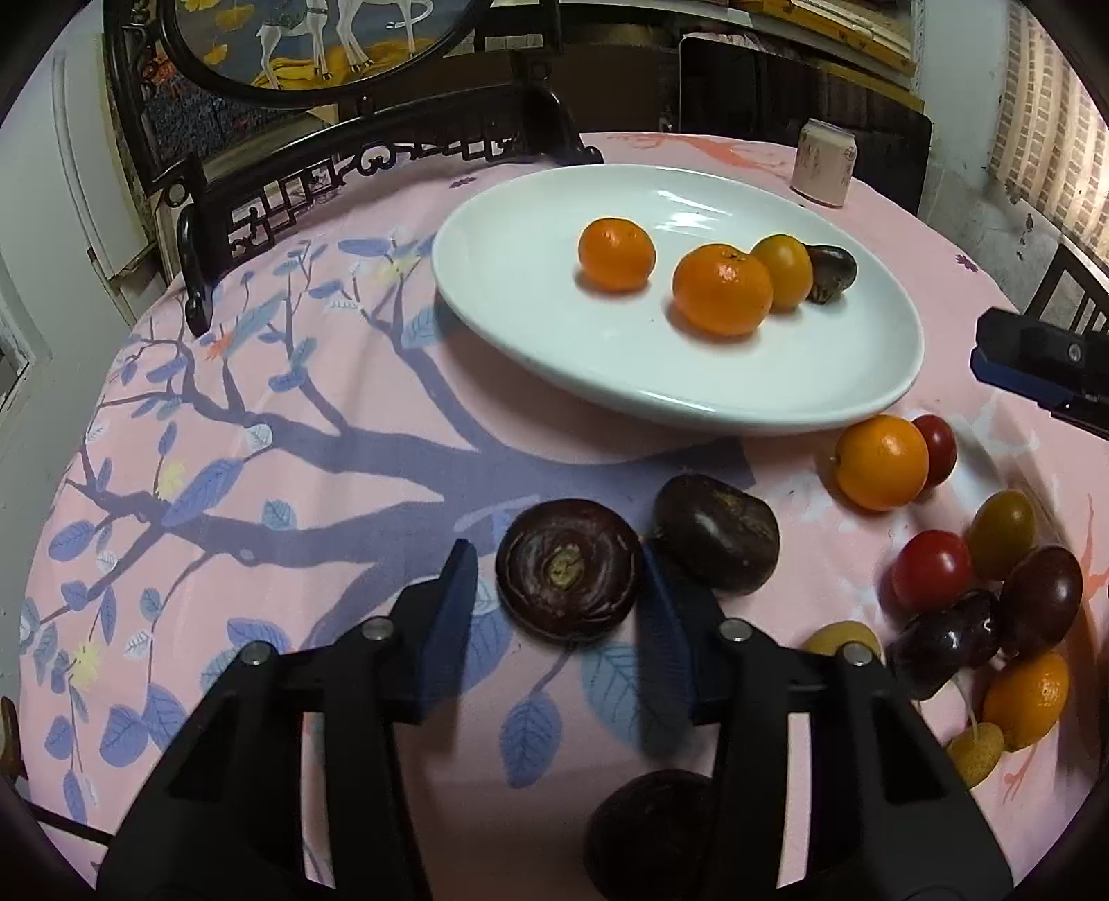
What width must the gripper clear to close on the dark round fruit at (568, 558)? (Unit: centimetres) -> About 3.9cm, judging by the image.
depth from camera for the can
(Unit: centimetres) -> Around 30.7cm.
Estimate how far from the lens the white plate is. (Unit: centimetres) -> I'd say 16.9cm.
